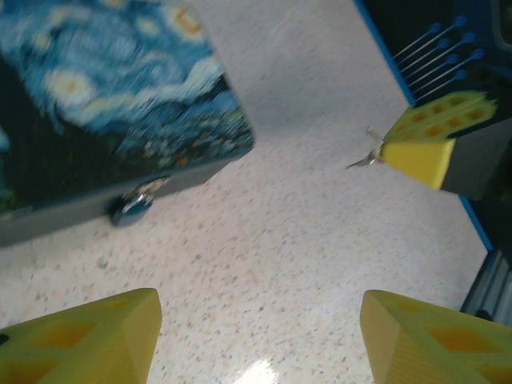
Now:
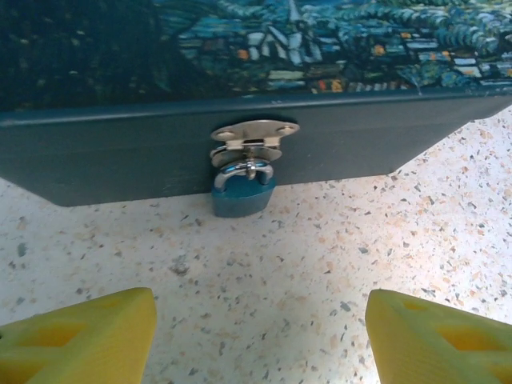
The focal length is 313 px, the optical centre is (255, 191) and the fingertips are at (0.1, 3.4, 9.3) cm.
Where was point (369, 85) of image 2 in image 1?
[196, 158]
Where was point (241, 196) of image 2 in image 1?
[134, 213]
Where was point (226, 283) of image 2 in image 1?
[133, 264]
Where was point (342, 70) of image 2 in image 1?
[185, 154]
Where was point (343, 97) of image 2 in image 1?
[188, 167]
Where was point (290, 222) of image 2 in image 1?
[159, 220]
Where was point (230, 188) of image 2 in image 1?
[130, 210]
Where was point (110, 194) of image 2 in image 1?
[44, 231]
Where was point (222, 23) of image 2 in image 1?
[132, 141]
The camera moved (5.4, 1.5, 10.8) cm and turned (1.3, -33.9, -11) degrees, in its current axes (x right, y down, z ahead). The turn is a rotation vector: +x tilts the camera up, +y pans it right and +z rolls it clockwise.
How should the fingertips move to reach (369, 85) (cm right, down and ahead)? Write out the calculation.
In image 1: (196, 158)
Lens distortion: small
Corrected for the turn = (196, 158) rotated by (-1.3, 33.9, 11) degrees = (396, 171)
Parallax in y = 171 − 85 = 86 px
Pixels from centre = 171 − 191 = -20 px
Depth = (focal length × move down − pixels from centre × move ahead) / parallax = (313 × 1.5 − (-20) × 10.8) / 86 = (469.5 − (-216)) / 86 = 685.5 / 86 = 8.0 cm
Right of the camera = (x − centre x) × depth / focal length = (369 − 255) × 8.0 / 313 = 2.9 cm
Down from the camera = (y − centre y) × depth / focal length = (85 − 191) × 8.0 / 313 = -2.7 cm
From the fingertips = (right, down, depth) − fingertips = (2.9, -2.7, 8.0) − (0.1, 3.4, 9.3) = (2.8, -6.1, -1.3) cm
Is that point where the fingertips would close? no
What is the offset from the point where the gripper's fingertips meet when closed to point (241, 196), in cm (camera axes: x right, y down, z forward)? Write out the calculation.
In image 1: (134, 213)
Lens distortion: small
Corrected for the turn = (134, 213) rotated by (-1.3, 33.9, 11) degrees = (322, 214)
Parallax in x = 322 − 241 = 81 px
Pixels from centre = 322 − 255 = 67 px
Depth = (focal length × move right − pixels from centre × move ahead) / parallax = (313 × 5.4 − 67 × 10.8) / 81 = (1690.2 − 723.6) / 81 = 966.6 / 81 = 11.9 cm
Right of the camera = (x − centre x) × depth / focal length = (241 − 255) × 11.9 / 313 = -0.5 cm
Down from the camera = (y − centre y) × depth / focal length = (196 − 191) × 11.9 / 313 = 0.2 cm
From the fingertips = (right, down, depth) − fingertips = (-0.5, 0.2, 11.9) − (0.1, 3.4, 9.3) = (-0.6, -3.2, 2.6) cm
Is that point where the fingertips would close? no
